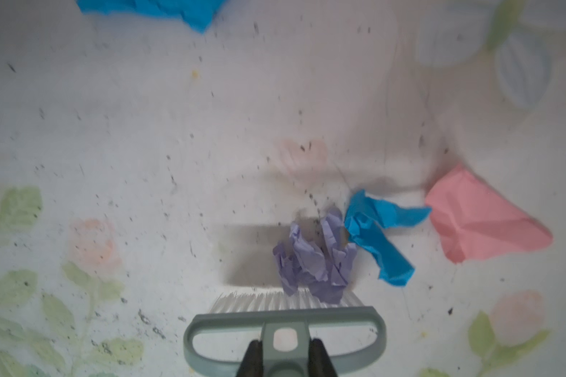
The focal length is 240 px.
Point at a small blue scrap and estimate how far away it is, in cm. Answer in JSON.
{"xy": [193, 3], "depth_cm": 14.1}
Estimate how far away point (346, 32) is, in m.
0.146
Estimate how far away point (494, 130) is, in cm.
15.4
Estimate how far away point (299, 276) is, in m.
0.184
